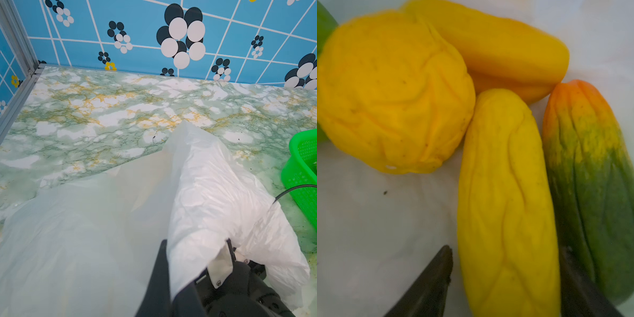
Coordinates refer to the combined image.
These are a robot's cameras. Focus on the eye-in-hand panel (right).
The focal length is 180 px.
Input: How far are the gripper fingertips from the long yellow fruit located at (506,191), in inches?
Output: My estimate: 1.6 in.
